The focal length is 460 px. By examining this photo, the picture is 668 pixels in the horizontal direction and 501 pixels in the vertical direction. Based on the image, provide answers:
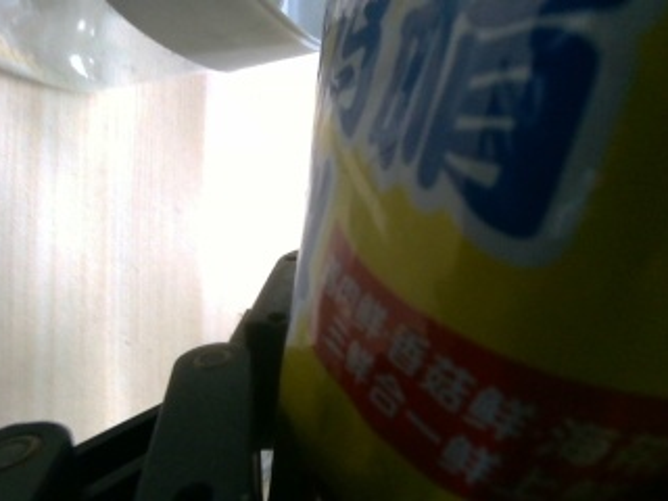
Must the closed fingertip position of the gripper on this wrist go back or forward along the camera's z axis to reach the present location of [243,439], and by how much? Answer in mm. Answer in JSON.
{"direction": "back", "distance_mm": 48}

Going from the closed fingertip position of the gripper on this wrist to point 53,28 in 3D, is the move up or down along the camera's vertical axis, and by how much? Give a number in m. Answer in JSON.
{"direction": "up", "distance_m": 0.087}

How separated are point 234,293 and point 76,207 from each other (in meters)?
0.103

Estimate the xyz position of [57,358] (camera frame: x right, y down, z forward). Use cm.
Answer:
(-10.0, 3.9, 17.2)

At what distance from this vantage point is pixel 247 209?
10.86 inches

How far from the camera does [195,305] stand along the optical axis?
236 mm

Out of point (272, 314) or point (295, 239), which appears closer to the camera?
point (272, 314)

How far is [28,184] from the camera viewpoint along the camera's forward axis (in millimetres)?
163

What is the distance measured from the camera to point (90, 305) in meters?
0.184

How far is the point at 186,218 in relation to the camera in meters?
0.231

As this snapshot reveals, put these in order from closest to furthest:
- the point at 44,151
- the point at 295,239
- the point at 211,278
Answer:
1. the point at 44,151
2. the point at 211,278
3. the point at 295,239

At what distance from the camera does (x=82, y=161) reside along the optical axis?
0.181 metres

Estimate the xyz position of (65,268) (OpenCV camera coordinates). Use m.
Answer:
(-0.099, 0.007, 0.175)

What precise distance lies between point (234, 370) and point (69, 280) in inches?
5.05

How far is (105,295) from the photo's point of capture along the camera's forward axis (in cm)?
19.0

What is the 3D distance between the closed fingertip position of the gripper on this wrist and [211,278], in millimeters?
159

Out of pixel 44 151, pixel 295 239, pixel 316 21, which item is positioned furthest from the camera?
pixel 295 239

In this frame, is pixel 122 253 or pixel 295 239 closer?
pixel 122 253

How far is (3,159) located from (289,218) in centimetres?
17.9

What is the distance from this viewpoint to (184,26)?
0.114 meters

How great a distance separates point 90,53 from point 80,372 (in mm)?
124

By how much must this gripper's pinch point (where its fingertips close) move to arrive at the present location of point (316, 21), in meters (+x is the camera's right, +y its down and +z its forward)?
(-0.022, -0.072, 0.018)

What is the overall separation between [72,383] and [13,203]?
6.8 centimetres

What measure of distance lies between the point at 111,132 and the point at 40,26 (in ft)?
0.137

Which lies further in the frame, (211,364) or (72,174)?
(72,174)

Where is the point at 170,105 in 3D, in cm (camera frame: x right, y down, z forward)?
(-7.7, -6.9, 22.1)

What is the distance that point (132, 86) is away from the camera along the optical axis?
202mm
